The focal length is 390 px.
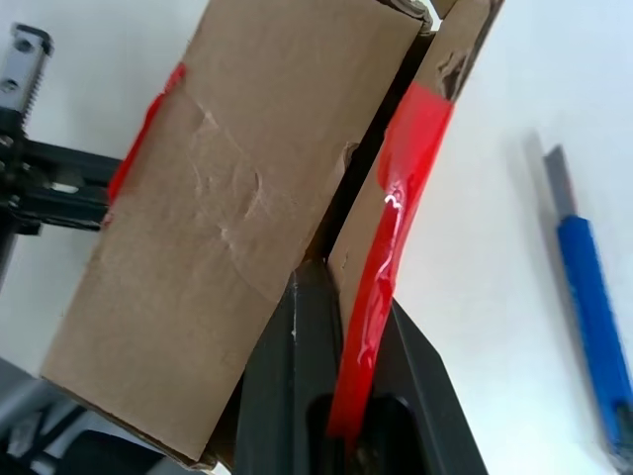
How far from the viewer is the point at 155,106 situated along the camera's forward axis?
0.116 metres

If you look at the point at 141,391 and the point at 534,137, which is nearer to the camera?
the point at 141,391

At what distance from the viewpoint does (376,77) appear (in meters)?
0.095

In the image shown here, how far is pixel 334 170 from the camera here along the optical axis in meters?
0.096

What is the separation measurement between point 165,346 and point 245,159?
5.4 centimetres

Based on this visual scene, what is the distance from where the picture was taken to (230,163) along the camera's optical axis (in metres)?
0.103

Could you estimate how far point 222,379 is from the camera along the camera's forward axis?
0.098 meters

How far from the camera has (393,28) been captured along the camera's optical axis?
0.096 m

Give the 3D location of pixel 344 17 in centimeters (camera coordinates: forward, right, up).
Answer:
(9.9, 0.9, 5.6)

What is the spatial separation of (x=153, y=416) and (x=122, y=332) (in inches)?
0.92

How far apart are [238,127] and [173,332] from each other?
0.187ft

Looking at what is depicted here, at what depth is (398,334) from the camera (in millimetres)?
68

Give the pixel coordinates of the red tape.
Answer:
(381, 247)

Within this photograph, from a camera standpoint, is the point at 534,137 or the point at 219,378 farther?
the point at 534,137

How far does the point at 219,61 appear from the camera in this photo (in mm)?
105

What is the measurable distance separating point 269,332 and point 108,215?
0.230 feet

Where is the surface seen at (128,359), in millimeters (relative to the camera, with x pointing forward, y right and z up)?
(104, -49, -33)
